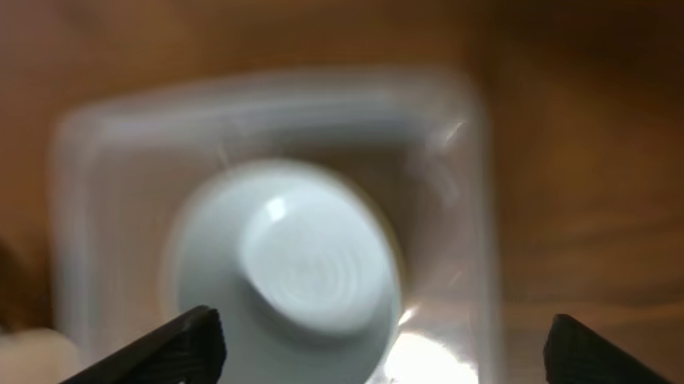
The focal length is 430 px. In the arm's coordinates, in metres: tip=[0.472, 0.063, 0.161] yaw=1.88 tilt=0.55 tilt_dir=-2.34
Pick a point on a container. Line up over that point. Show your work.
Container: at (384, 124)
Spot straight below the gripper: (458, 260)
Offset right in the image ≈ -0.047 m
Offset up in the image ≈ 0.084 m
Image right, in the arm's axes = (cos(yaw), sin(yaw)) = (cos(1.88), sin(1.88)) = (-0.304, 0.953)
Image up, in the arm's axes = (-sin(yaw), cos(yaw)) = (-0.953, -0.304)
Move = offset right * image right + offset up * image up = -0.047 * (-0.304, 0.953) + 0.084 * (-0.953, -0.304) = (-0.066, -0.070) m
Goal = tip + move = (0.472, 0.063) + (-0.066, -0.070) = (0.406, -0.007) m
Length of the move = sqrt((-0.066)^2 + (-0.070)^2) = 0.096 m
Lined up before moving (within 0.02 m)? 0.096 >= 0.02, so no
